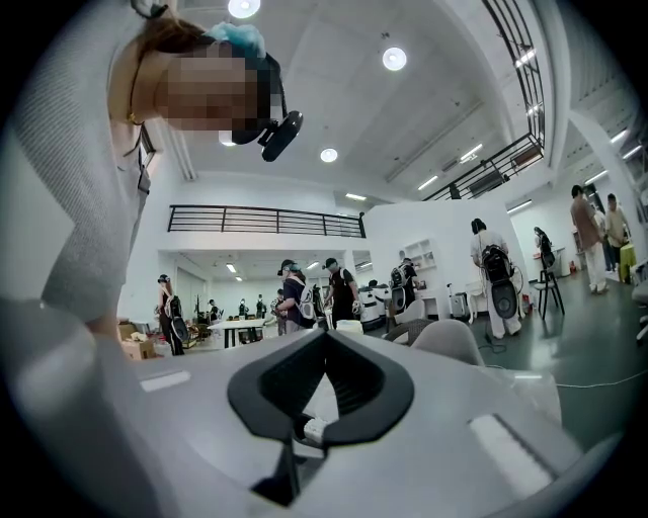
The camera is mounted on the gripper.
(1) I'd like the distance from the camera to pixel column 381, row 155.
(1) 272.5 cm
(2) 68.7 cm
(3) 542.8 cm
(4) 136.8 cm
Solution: (3)
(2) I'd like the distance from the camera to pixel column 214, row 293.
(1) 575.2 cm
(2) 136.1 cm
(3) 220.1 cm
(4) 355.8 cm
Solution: (1)
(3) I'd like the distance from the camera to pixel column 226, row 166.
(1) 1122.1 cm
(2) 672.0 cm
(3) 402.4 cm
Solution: (3)
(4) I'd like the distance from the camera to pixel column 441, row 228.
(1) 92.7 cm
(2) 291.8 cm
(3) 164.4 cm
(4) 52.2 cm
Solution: (2)
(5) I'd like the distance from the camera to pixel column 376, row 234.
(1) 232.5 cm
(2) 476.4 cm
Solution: (2)
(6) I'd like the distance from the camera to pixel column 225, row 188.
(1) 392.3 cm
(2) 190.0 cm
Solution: (1)
